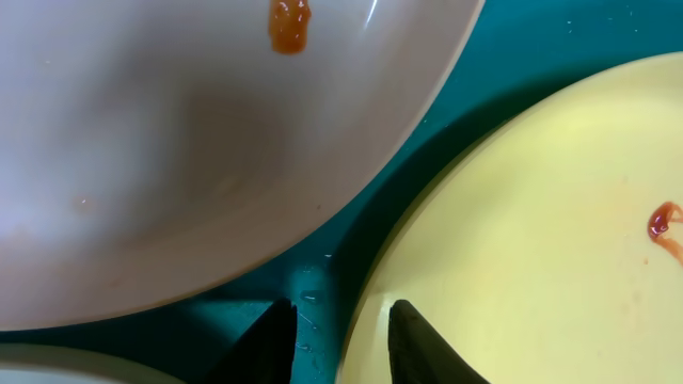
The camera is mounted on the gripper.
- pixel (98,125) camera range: 78 mm
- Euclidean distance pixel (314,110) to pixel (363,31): 21 mm
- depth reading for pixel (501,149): 98 mm
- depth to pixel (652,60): 100 mm
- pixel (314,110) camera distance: 83 mm
